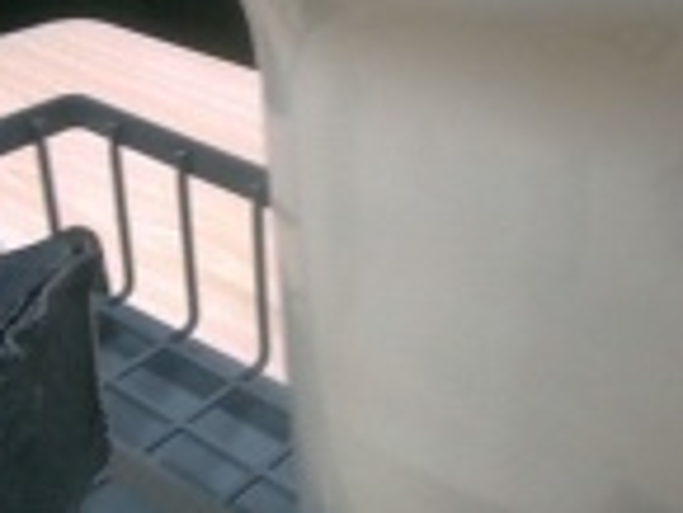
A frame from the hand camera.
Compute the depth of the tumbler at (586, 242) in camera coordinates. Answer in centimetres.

About 10.3cm.

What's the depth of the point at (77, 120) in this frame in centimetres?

About 28.8cm.

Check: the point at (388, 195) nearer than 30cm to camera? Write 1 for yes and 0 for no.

1

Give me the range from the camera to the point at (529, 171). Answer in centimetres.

About 10.0cm.

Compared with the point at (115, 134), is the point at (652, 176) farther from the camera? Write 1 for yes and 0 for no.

0

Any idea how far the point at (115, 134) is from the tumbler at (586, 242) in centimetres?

About 20.2cm.

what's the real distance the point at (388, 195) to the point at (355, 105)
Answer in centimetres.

About 1.0cm.

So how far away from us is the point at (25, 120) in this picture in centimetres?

About 28.0cm.

